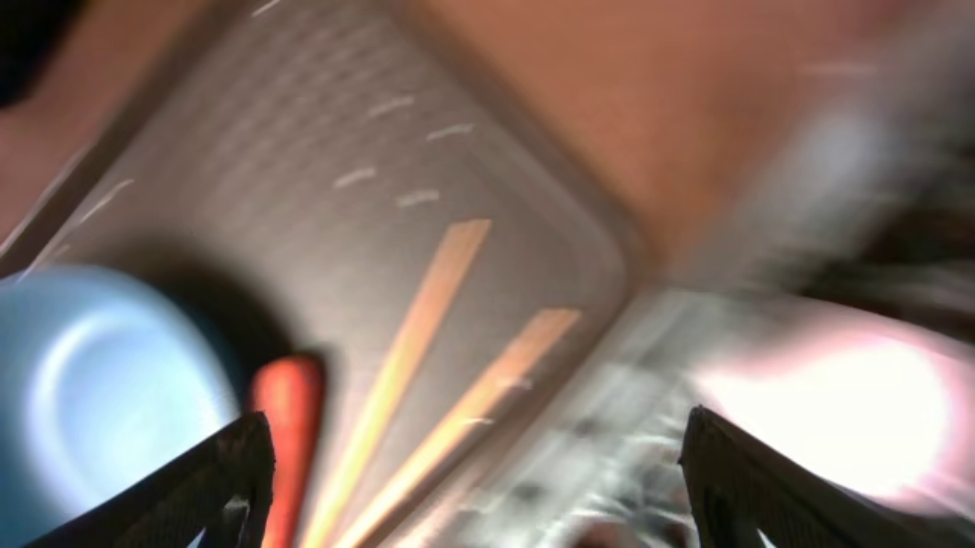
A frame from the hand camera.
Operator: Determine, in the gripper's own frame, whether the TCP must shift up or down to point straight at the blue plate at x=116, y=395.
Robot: down
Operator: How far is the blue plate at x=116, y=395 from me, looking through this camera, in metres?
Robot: 0.310 m
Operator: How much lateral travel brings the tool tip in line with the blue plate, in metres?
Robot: left 0.233 m
